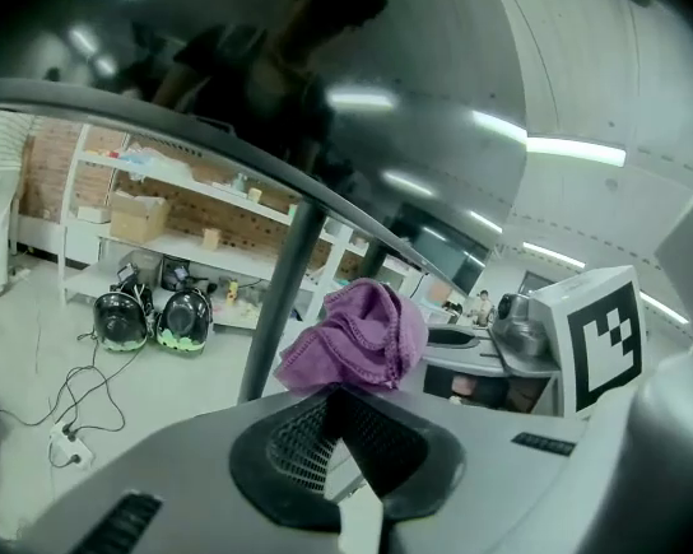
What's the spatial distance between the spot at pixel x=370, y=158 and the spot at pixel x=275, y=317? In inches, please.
10.3 inches
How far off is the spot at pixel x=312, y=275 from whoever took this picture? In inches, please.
67.9 inches
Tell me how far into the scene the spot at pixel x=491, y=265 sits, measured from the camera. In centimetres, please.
442.0 centimetres
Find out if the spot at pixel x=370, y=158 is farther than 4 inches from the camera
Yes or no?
yes
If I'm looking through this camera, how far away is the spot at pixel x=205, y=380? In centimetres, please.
86.8 centimetres
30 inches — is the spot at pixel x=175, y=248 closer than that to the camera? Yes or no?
no
